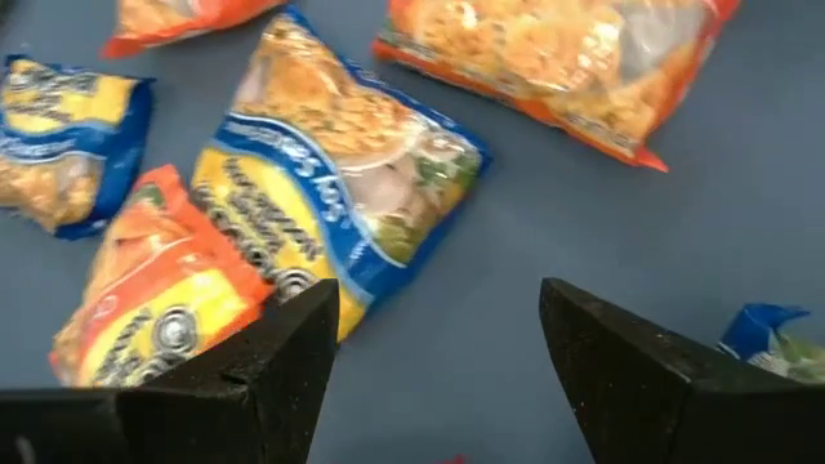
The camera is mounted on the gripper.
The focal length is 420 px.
Determine how far the end effector tips are from the packet seen at (339, 169).
[A] 0.17 metres
[B] 0.08 metres
[B] 0.08 metres
